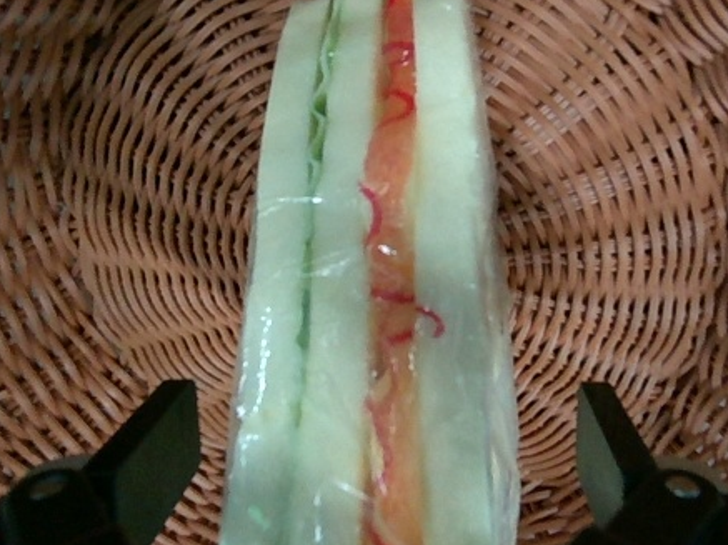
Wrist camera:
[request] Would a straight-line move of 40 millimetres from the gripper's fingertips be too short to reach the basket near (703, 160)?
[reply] yes
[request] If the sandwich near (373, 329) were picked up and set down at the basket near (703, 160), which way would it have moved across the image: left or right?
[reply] right
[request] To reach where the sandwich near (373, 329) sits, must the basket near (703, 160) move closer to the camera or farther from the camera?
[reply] closer
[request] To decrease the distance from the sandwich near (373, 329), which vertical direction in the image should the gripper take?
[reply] up
